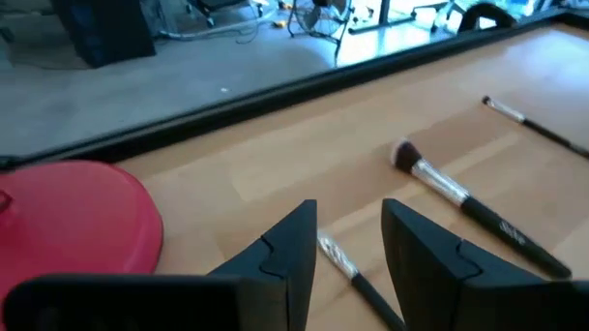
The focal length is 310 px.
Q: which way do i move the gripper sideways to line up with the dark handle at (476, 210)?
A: right
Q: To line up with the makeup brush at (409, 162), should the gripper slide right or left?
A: right
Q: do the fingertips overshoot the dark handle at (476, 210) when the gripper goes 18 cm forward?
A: Yes
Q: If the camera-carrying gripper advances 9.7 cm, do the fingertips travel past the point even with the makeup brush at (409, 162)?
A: No
